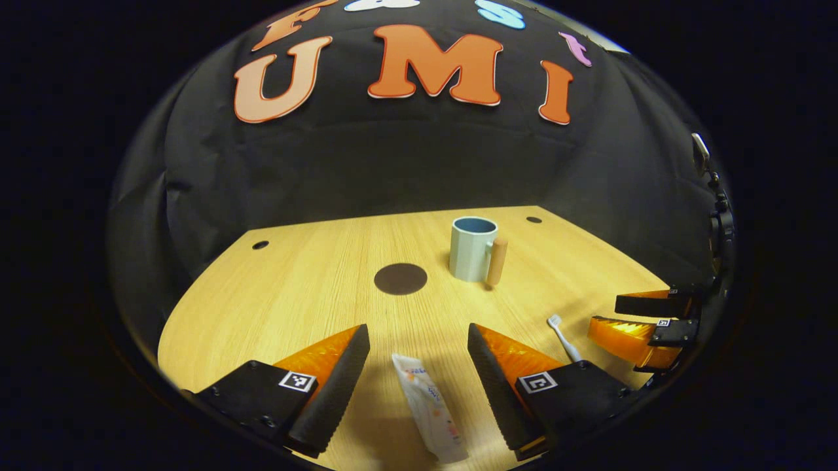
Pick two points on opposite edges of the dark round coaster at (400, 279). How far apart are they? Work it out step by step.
Actual size ~ 8.6 cm
Edges: (374, 279), (427, 279)
Apparent size = 427 - 374 = 53 px
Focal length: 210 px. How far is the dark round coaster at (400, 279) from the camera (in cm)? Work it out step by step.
Distance = focal length * actual size / apparent size = 210 * 8.6 / 53 = 34.1 cm
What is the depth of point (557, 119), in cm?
46.6
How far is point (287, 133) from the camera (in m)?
0.40
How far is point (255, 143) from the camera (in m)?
0.38
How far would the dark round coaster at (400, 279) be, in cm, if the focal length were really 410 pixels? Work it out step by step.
Distance = focal length * actual size / apparent size = 410 * 8.6 / 53 = 66.5 cm
